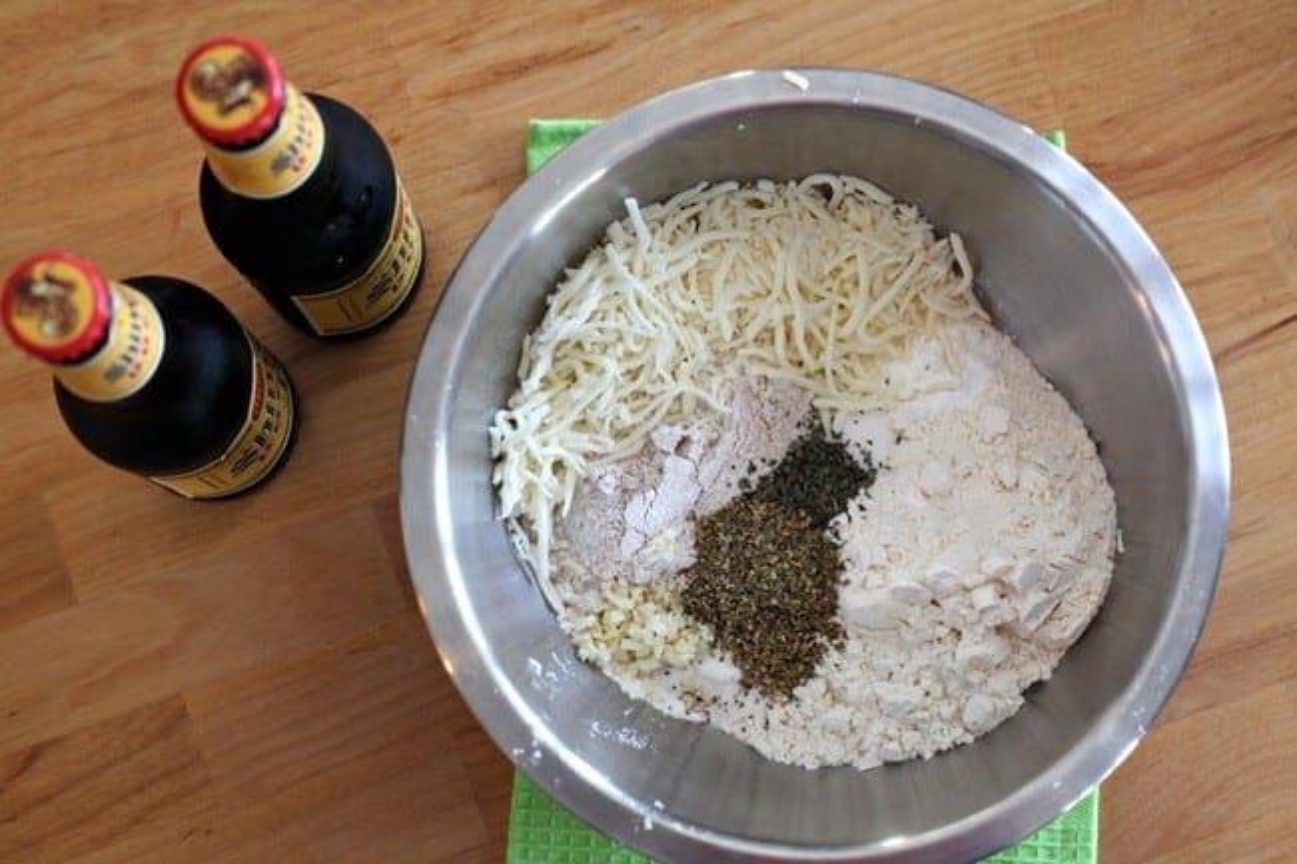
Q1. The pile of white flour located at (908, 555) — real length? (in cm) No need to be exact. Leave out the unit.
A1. 17

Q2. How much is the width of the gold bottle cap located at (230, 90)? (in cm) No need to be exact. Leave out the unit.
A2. 3

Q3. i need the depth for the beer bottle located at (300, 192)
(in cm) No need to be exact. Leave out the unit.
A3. 52

